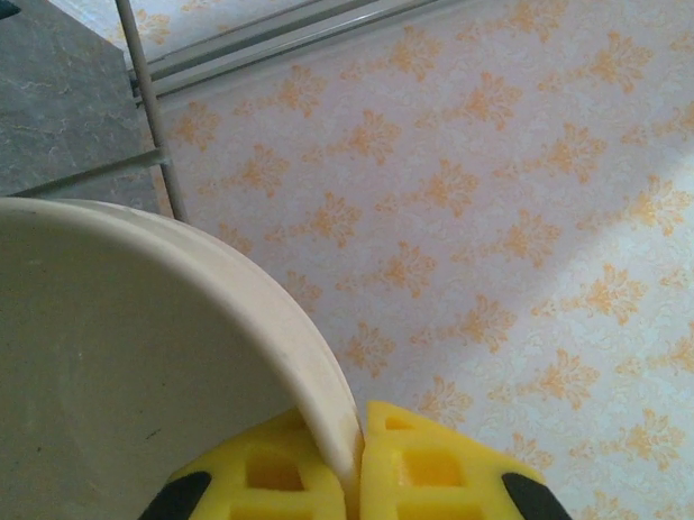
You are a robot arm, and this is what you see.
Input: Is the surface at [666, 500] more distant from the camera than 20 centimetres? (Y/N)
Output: Y
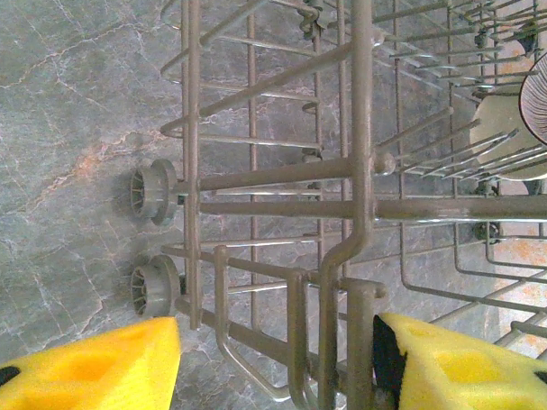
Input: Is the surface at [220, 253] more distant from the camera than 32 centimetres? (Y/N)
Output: N
